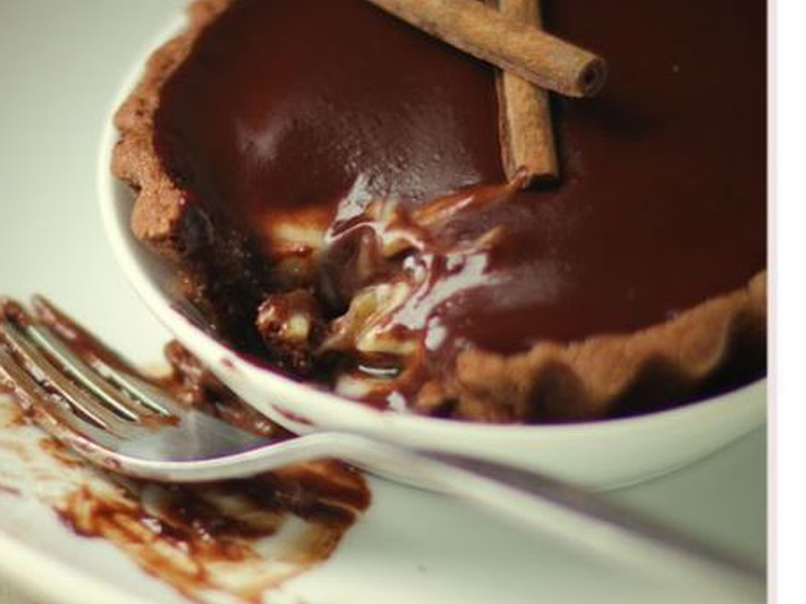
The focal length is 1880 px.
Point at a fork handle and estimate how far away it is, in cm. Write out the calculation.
Pixel: (555, 511)
Endpoints: (331, 434), (762, 582)
Apparent size = sqrt((762 - 331)^2 + (582 - 434)^2) = 456 px
Physical size: about 7.4 cm
Distance = focal length * physical size / apparent size = 1880 * 7.4 / 456 = 30.5 cm
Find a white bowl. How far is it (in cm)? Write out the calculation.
Pixel: (504, 445)
Endpoints: (130, 281), (726, 445)
Apparent size = sqrt((726 - 130)^2 + (445 - 281)^2) = 618 px
Physical size: about 10.4 cm
Distance = focal length * physical size / apparent size = 1880 * 10.4 / 618 = 31.6 cm
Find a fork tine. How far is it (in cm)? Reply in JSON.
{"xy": [20, 376], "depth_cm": 35.3}
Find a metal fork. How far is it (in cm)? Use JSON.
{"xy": [222, 448], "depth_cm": 33.8}
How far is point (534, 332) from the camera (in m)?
0.306
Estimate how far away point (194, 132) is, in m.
0.341
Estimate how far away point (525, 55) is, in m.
0.329
